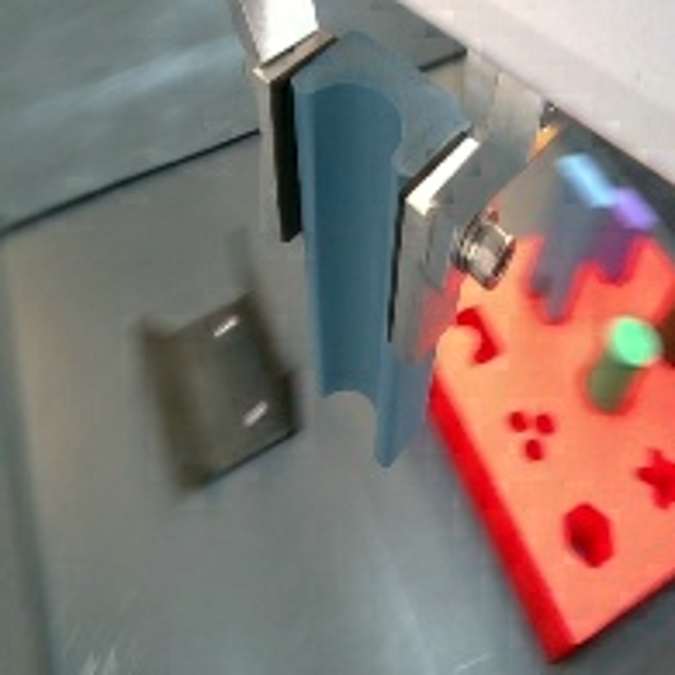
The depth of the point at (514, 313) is 45.6 cm.
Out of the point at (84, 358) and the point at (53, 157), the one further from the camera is the point at (53, 157).
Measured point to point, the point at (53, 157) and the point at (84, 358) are 18.9 cm apart.
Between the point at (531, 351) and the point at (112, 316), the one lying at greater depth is the point at (112, 316).
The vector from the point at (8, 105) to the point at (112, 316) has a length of 22.0 cm.
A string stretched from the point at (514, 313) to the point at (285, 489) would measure 22.0 cm.
